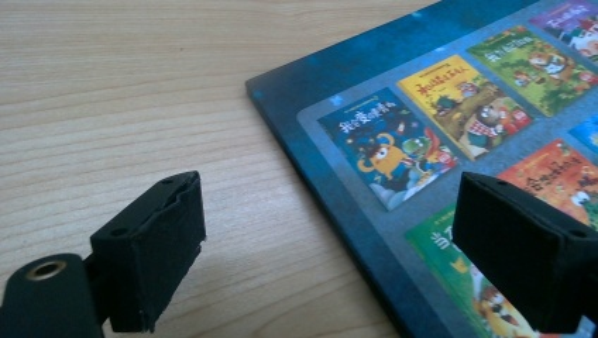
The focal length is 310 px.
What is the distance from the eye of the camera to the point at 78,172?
0.123 meters

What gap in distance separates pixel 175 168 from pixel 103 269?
7.6 cm

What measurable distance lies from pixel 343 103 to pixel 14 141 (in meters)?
0.142

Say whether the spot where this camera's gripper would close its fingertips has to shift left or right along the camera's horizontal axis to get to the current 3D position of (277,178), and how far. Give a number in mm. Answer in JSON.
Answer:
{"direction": "left", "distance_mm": 20}

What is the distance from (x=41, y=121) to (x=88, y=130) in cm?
2.0

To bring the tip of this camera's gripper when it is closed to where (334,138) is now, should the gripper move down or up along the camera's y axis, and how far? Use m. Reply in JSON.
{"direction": "up", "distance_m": 0.021}

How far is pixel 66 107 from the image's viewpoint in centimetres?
13.9

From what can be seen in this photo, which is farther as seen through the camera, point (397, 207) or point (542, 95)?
point (542, 95)

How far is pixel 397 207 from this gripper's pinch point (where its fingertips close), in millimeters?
30

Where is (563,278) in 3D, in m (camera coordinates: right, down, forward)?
(0.051, 0.021, 0.059)

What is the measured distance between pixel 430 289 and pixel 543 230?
0.174 ft

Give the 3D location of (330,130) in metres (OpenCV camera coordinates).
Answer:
(0.014, -0.018, 0.138)

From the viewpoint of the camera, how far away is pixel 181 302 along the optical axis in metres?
0.104

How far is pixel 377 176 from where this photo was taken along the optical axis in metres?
0.126

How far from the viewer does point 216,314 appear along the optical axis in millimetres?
104

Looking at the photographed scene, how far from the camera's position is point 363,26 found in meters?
0.210

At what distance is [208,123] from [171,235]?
0.281 ft

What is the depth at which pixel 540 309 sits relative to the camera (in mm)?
62

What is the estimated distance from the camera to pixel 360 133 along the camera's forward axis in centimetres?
13.7

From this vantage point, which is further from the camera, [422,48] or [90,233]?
[422,48]

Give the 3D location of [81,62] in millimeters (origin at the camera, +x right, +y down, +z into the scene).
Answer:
(-111, -55, 154)

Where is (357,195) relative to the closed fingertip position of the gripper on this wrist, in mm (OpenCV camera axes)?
(13, 3, 9)

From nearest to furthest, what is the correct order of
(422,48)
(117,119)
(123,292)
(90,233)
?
1. (123,292)
2. (90,233)
3. (117,119)
4. (422,48)

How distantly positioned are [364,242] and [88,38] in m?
0.177

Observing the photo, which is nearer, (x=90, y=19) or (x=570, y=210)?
(x=570, y=210)

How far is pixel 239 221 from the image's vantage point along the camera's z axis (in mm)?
123

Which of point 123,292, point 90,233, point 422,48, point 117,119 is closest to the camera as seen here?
point 123,292
